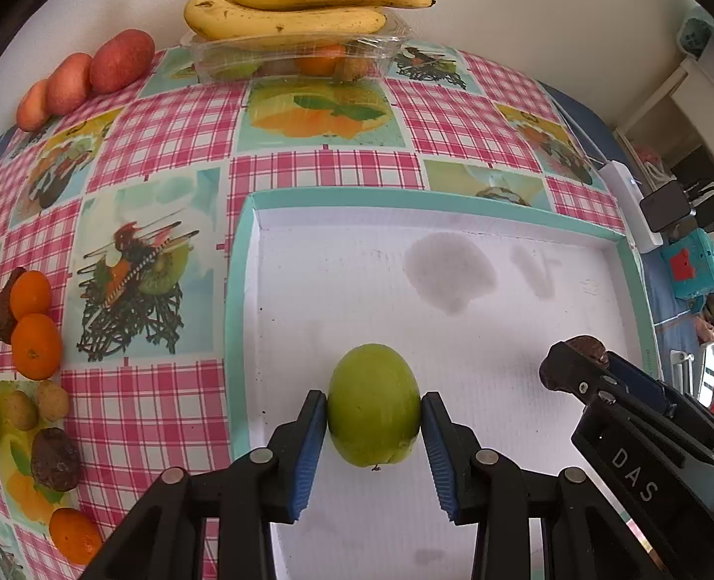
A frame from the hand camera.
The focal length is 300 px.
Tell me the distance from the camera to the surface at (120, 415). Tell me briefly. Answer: Its depth is about 113 mm.
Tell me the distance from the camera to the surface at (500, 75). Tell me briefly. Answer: Its depth is about 286 mm.
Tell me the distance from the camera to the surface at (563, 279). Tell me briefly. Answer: Its depth is about 184 mm.
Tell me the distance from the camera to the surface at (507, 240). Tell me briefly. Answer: Its depth is about 184 mm.
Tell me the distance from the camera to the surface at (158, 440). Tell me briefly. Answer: Its depth is about 114 mm.
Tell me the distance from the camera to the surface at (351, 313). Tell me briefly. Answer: Its depth is about 150 mm.
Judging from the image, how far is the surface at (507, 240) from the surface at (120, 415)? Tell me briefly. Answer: It comes to 256 mm.
